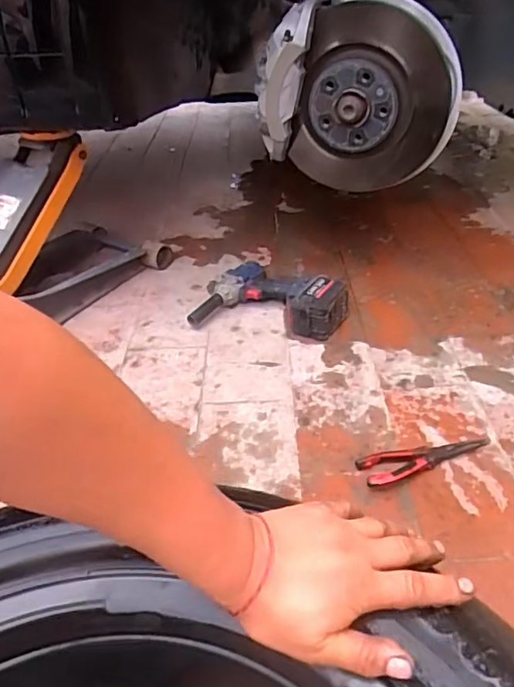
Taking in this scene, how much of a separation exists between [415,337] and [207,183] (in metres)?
1.065

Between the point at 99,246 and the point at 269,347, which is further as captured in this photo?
the point at 99,246

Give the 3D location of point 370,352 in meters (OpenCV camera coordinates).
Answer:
(0.213, 0.016, 1.029)

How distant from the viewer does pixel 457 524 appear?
742mm

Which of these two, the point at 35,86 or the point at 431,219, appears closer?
the point at 35,86

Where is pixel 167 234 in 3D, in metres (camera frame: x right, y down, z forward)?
(-0.248, -0.303, 1.511)

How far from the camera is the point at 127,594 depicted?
0.437 m

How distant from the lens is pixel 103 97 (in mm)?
1081

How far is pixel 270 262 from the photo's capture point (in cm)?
135.0

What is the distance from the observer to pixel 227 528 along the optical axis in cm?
34.5

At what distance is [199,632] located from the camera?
43.0 centimetres

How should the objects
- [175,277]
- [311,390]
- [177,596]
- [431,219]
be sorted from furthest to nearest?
1. [431,219]
2. [175,277]
3. [311,390]
4. [177,596]

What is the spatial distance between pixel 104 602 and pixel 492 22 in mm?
1329

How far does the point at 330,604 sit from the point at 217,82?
4.221 feet

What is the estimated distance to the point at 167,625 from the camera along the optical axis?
1.427 feet

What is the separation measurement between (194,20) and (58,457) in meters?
1.164

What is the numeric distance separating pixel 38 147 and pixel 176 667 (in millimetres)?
950

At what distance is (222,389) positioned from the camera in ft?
3.203

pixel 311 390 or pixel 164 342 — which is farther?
pixel 164 342

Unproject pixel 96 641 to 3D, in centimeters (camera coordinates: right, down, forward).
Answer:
(-12.4, 22.9, 44.9)

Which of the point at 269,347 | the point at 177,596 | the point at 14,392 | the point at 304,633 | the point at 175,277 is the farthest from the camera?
the point at 175,277

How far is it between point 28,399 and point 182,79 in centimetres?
119.2

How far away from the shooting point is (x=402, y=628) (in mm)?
392
